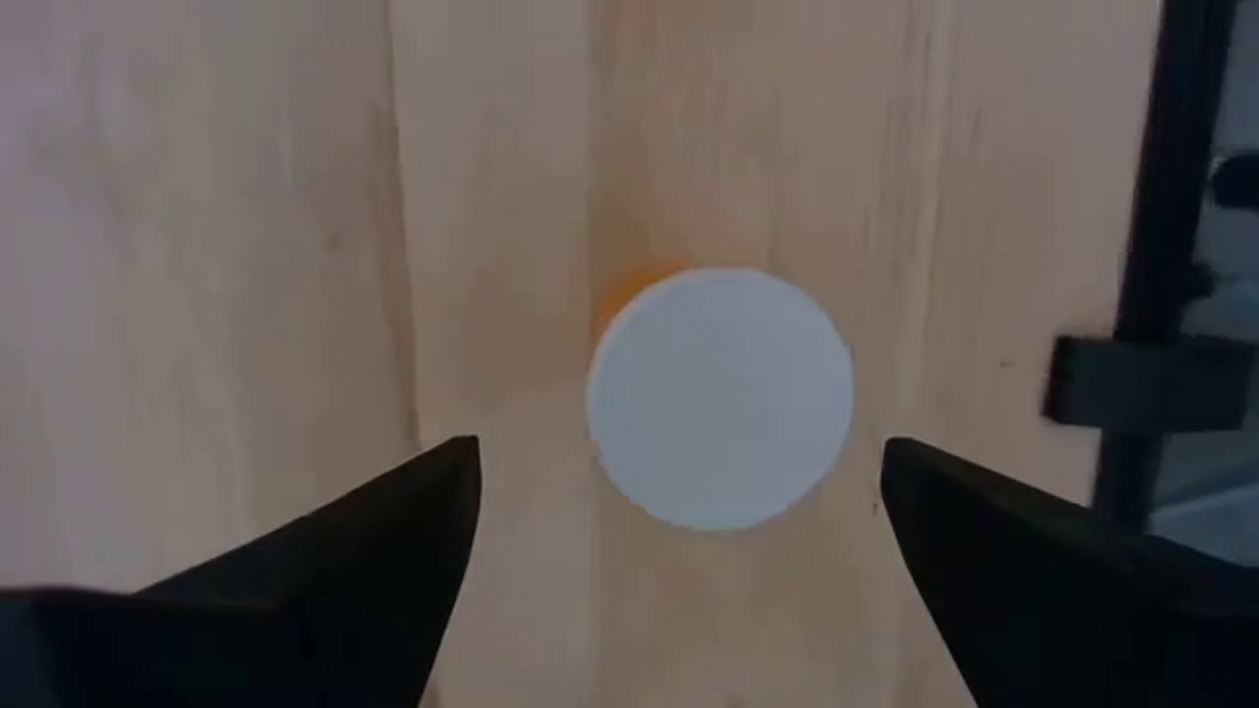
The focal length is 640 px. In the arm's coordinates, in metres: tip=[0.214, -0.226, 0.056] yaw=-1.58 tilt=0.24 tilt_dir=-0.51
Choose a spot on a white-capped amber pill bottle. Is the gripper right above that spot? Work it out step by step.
White-capped amber pill bottle: at (722, 400)
Spot straight below the gripper: (690, 468)
Offset right in the image ~ 0.005 m
Offset up in the image ~ 0.012 m
Image right, in the arm's axes = (cos(yaw), sin(yaw)) = (cos(-1.58), sin(-1.58)) = (-0.009, -1.000)
Image up, in the arm's axes = (-sin(yaw), cos(yaw)) = (1.000, -0.009)
Move = offset right * image right + offset up * image up = 0.005 * (-0.009, -1.000) + 0.012 * (1.000, -0.009) = (0.012, -0.005) m
New position = tip + move = (0.214, -0.226) + (0.012, -0.005) = (0.226, -0.231) m
Distance to move = sqrt(0.012**2 + (-0.005)**2) = 0.013 m
Lined up (within 0.02 m)? 0.013 < 0.02, so yes
